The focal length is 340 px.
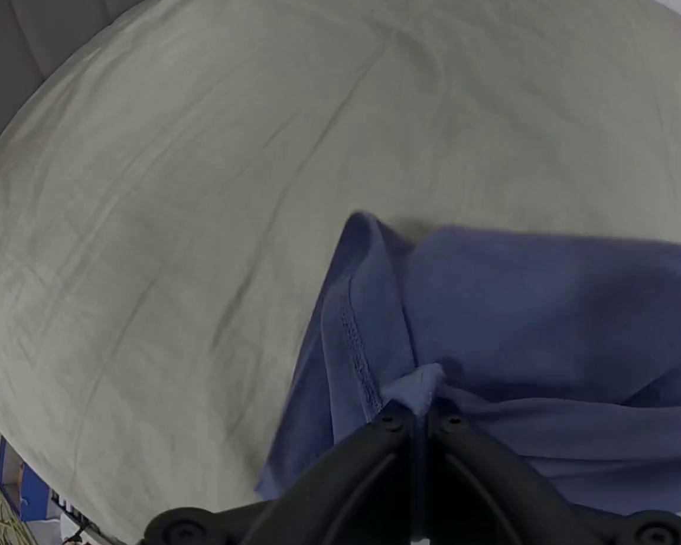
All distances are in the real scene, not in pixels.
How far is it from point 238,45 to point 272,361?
282 mm

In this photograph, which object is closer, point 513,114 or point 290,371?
point 290,371

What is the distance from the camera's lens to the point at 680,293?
117 millimetres

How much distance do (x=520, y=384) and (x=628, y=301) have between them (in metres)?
0.074

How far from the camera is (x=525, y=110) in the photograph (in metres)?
0.191

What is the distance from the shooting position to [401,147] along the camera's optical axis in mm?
181

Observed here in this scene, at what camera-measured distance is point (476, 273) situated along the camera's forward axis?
0.458ft

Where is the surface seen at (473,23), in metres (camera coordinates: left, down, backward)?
(-0.119, -0.252, -0.255)

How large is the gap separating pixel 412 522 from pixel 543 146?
213mm

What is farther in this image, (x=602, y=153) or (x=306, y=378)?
(x=602, y=153)

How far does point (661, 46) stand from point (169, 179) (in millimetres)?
655

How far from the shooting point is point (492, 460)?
0.066 m

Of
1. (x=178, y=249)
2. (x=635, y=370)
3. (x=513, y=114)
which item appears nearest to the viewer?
(x=635, y=370)

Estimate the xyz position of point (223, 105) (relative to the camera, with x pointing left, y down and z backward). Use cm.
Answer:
(9.0, -11.6, -21.7)

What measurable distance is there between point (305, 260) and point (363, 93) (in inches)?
5.07

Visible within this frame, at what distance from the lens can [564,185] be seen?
160 mm

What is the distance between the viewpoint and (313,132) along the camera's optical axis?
0.633 ft

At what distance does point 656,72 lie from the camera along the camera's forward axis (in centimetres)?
22.4

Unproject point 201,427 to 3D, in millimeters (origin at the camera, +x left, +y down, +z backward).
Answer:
(61, 63, -127)

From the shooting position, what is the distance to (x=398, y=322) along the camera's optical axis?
0.438ft

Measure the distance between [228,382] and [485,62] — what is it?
282 mm

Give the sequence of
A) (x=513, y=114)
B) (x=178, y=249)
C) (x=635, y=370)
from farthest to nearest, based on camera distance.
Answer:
(x=513, y=114), (x=178, y=249), (x=635, y=370)
